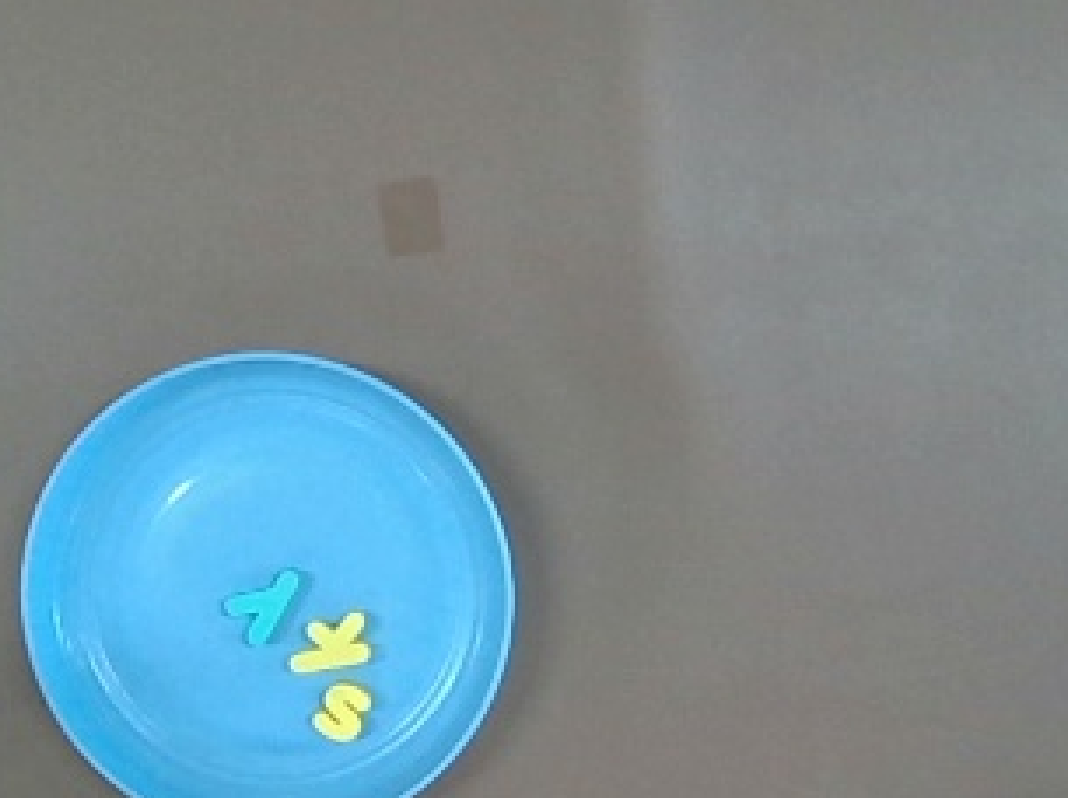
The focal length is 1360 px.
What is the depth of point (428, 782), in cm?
55.6
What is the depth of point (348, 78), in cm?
54.9
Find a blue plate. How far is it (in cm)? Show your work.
Pixel: (257, 498)
Endpoints: (22, 596), (512, 596)
Apparent size = 512 - 22 = 490 px
True size ~ 19.7 cm
Depth = focal length * true size / apparent size = 1360 * 19.7 / 490 = 54.7 cm
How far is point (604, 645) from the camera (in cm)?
57.6
